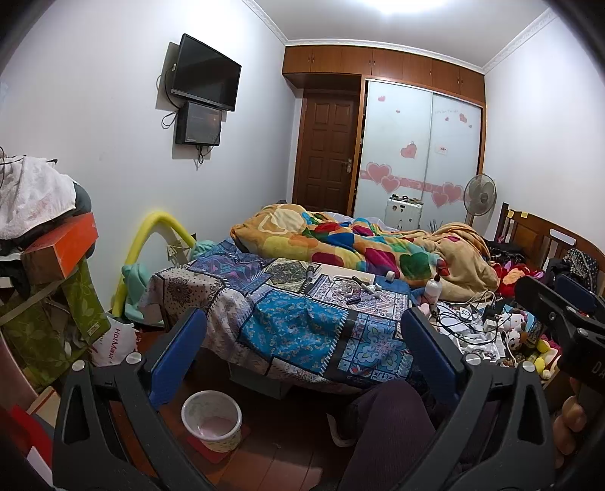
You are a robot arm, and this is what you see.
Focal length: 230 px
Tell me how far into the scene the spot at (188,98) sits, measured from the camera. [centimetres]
110.8 cm

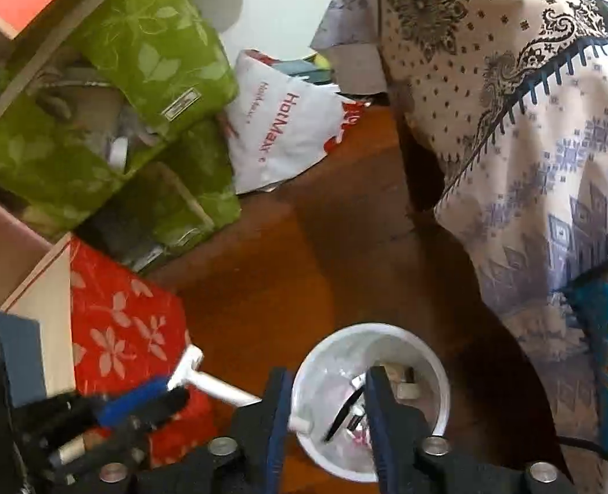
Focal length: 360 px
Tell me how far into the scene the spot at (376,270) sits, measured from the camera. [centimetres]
65.1 cm

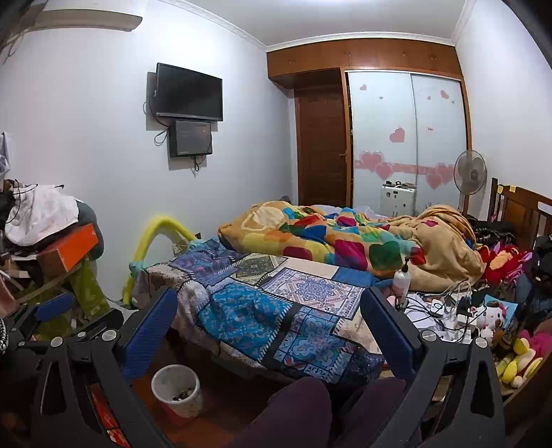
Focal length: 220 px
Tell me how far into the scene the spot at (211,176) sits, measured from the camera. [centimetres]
188.2 cm

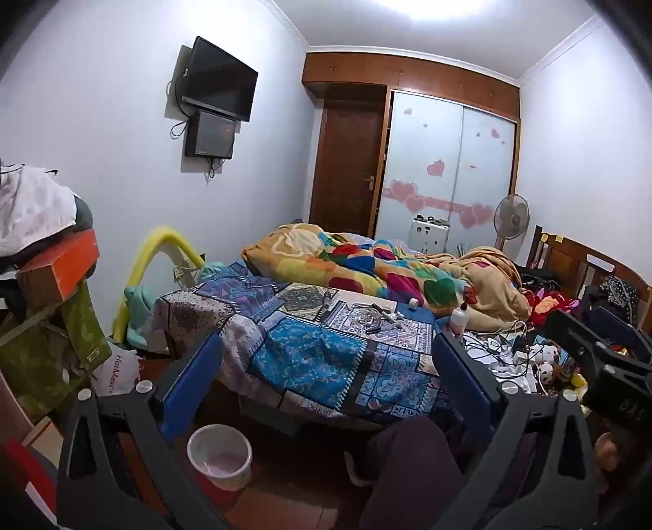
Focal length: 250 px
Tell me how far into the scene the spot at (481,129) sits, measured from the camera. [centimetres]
204.0 cm

